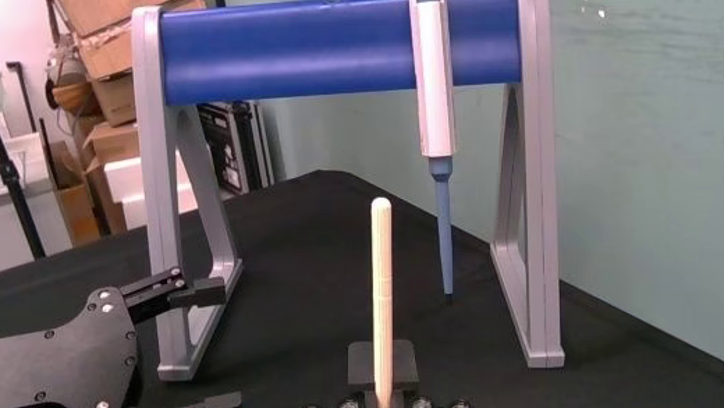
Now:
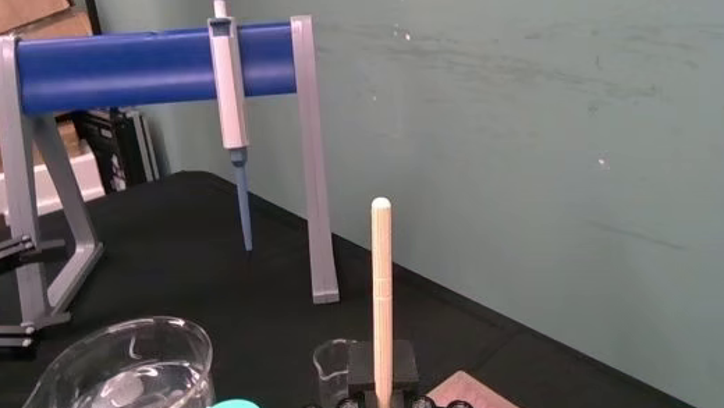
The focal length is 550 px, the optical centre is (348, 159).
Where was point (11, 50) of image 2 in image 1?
[155, 24]
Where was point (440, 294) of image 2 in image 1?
[713, 369]
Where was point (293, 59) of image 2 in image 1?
[518, 33]
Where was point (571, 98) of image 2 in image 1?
out of view
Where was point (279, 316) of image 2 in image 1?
[483, 383]
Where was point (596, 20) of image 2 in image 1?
out of view
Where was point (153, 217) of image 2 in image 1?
[294, 227]
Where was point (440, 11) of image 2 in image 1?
out of view
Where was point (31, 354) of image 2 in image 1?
out of view
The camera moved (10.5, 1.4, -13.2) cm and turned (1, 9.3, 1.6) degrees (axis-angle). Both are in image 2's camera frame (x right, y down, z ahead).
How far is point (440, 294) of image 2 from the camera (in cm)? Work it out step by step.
Match in image 1: (713, 369)
Lens distortion: small
Without the rotation = (713, 369) rotated by (-1, -9.3, -1.6) degrees = (603, 353)
Parallax in x = 603 - 440 = 163 px
Pixels from centre = 603 - 348 = 255 px
Depth = (focal length * move right - pixels from centre * move ahead) / parallax = (550 * 10.5 - 255 * (-13.2)) / 163 = (5775 - (-3366)) / 163 = 9141 / 163 = 56.1 cm
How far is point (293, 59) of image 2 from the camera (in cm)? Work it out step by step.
Match in image 1: (518, 33)
Lens distortion: small
Without the rotation = (518, 33) rotated by (-1, -9.3, -1.6) degrees = (420, 44)
Parallax in x = 420 - 293 = 127 px
Pixels from centre = 420 - 348 = 72 px
Depth = (focal length * move right - pixels from centre * move ahead) / parallax = (550 * 10.5 - 72 * (-13.2)) / 127 = (5775 - (-950.4)) / 127 = 6725.4 / 127 = 53.0 cm
